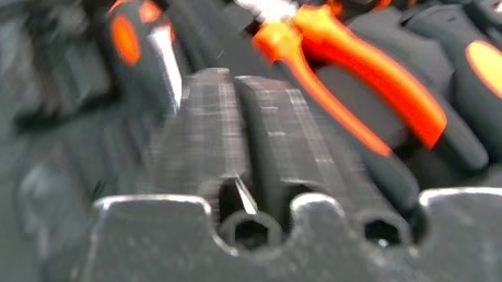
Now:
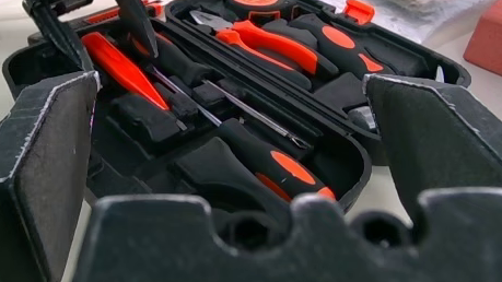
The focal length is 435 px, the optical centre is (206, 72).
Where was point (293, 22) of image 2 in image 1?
[413, 19]
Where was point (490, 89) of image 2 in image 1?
out of view
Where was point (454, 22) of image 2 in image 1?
out of view
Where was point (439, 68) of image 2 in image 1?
out of view
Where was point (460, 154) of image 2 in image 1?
on the gripper
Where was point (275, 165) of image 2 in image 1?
out of view
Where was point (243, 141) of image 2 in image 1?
out of view
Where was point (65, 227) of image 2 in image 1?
on the gripper
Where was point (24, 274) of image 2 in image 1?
on the gripper
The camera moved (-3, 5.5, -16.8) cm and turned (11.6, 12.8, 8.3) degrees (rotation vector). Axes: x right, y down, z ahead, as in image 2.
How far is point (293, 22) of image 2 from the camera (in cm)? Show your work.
Same point in image 1: (413, 19)
Lens distortion: small
Corrected for the turn = (413, 19) rotated by (-11.6, -12.8, -8.3) degrees = (300, 88)
Parallax in y = 88 - 22 = 66 px
Pixels from centre = 88 - 72 = 16 px
Depth = (focal length * move down - pixels from centre * move ahead) / parallax = (435 * 5.5 - 16 * (-16.8)) / 66 = (2392.5 - (-268.8)) / 66 = 2661.3 / 66 = 40.3 cm
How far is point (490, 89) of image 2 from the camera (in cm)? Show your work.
Same point in image 1: out of view, so can't triangulate
Depth ~ 37.6 cm
